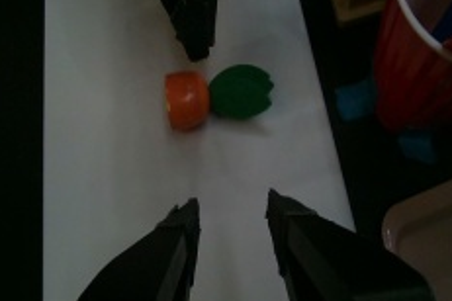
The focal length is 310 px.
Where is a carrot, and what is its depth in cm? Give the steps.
Location: (188, 98)
Edges: (167, 101), (208, 101)
Apparent span = 208 - 167 = 41 px
Physical span ≈ 3.5 cm
Distance = focal length · physical span / apparent span = 310 · 3.5 / 41 = 26.5 cm
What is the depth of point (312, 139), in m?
0.269
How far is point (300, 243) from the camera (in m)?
0.106
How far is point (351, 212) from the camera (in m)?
0.250
